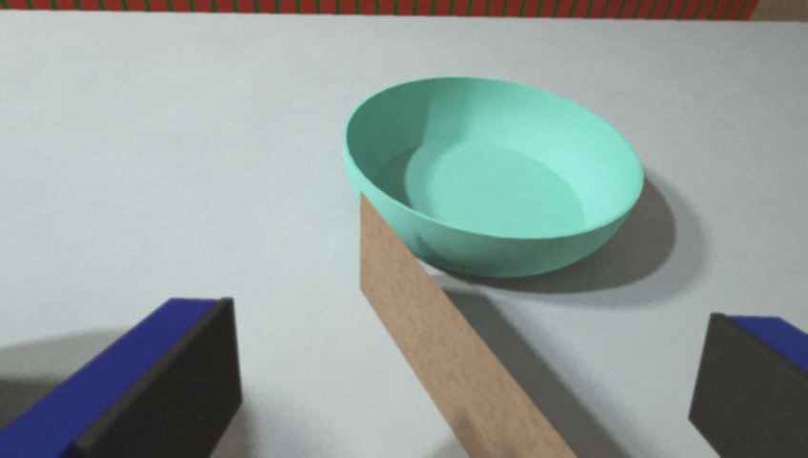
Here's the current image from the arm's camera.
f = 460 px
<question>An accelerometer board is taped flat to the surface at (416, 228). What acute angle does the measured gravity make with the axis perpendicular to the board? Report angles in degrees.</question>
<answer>87</answer>
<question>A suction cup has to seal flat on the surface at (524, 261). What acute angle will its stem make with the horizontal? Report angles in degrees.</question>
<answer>10</answer>
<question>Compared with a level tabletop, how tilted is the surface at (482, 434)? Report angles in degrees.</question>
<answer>90</answer>
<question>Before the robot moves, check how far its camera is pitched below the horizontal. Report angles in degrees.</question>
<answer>42</answer>
